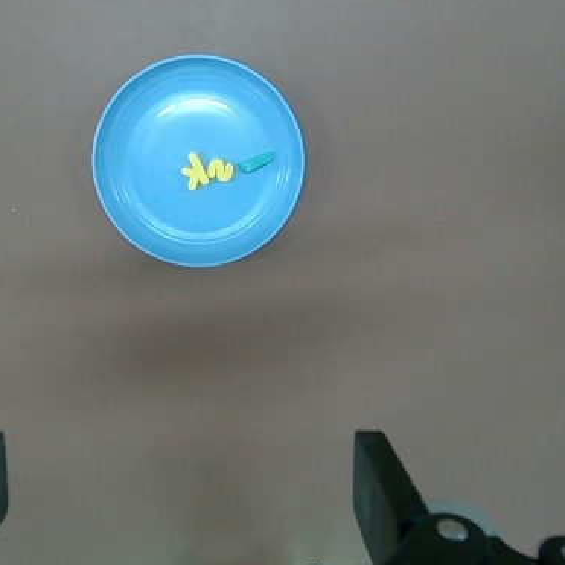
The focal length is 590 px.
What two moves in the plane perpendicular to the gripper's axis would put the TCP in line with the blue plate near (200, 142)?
0.009 meters left, 0.102 meters up
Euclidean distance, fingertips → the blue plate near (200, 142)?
0.423 meters
